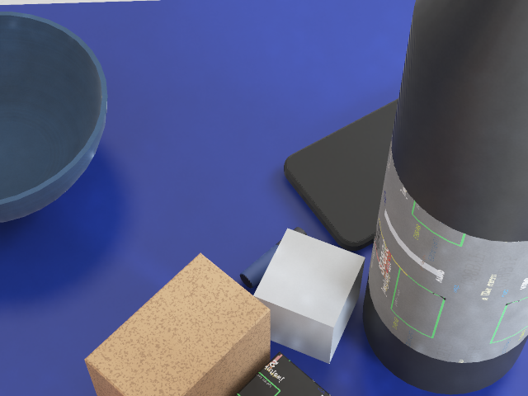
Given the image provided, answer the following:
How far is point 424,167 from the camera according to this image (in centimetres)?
39.5

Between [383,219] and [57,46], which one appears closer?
[383,219]

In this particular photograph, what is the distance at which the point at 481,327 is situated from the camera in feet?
1.54

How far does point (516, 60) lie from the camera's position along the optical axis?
0.33m

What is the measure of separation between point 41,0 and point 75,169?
103.8cm

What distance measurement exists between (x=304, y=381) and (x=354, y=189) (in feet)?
0.44

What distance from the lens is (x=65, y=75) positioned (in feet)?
2.02

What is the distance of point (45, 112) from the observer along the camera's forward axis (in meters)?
0.63

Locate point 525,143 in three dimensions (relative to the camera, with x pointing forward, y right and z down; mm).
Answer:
(352, 89, -19)

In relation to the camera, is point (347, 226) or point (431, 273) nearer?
point (431, 273)

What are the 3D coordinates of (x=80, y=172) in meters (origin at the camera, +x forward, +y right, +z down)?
(0.564, -0.100, -0.014)

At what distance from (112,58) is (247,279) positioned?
7.40 inches

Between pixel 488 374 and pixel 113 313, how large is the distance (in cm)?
20.1

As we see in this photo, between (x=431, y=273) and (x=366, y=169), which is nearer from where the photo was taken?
(x=431, y=273)

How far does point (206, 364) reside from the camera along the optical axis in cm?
47.1

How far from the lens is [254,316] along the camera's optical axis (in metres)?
0.48

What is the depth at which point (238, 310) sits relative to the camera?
485 mm
